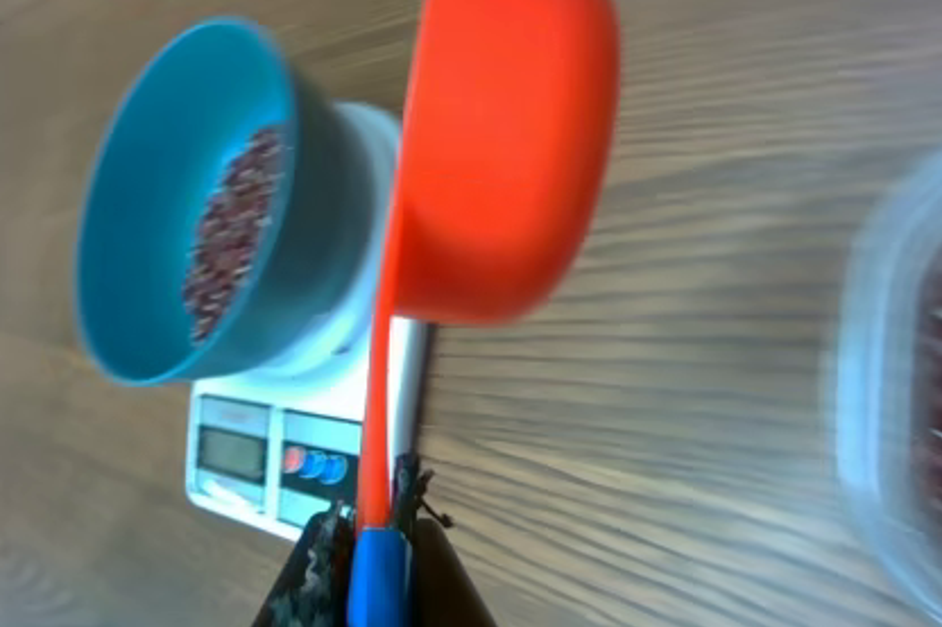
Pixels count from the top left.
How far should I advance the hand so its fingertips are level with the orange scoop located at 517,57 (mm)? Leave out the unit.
37
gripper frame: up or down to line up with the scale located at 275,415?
down
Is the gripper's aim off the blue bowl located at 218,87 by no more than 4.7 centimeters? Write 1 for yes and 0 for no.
0
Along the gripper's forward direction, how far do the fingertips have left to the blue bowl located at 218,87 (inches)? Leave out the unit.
12.3
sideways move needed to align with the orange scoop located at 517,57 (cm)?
1.7 right
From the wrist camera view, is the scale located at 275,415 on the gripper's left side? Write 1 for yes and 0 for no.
1
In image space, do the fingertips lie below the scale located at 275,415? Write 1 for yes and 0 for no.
1
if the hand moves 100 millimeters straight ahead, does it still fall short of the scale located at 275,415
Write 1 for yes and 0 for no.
1
